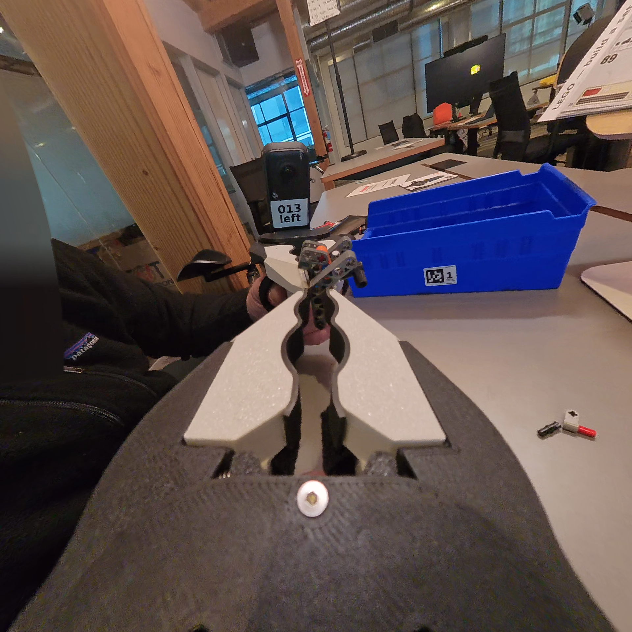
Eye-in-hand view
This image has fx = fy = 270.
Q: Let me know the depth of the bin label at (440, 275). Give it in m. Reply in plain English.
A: The camera depth at the bin label at (440, 275) is 0.37 m.
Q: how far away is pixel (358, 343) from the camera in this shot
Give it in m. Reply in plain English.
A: In this image, the depth of pixel (358, 343) is roughly 0.09 m.
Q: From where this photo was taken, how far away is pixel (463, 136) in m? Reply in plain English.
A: Pixel (463, 136) appears at a camera distance of 4.53 m.
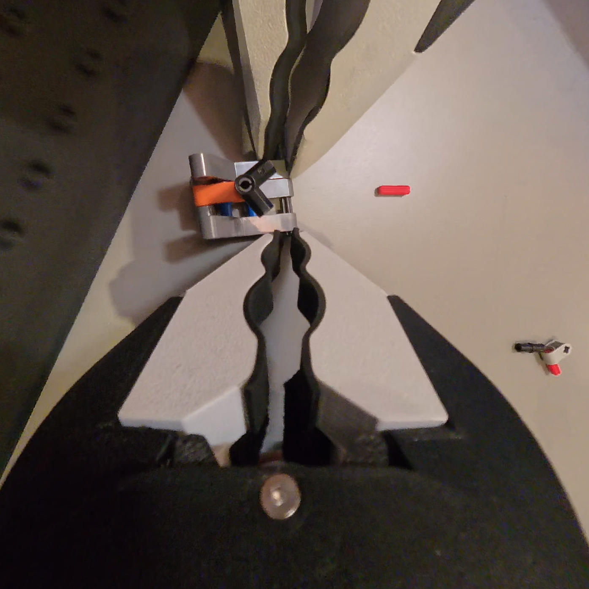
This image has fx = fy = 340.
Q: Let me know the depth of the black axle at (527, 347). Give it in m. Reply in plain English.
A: The camera depth at the black axle at (527, 347) is 0.20 m.
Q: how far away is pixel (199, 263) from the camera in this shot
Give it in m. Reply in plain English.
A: In this image, the depth of pixel (199, 263) is roughly 0.15 m.
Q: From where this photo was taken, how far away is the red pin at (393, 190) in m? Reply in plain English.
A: The red pin at (393, 190) appears at a camera distance of 0.16 m.
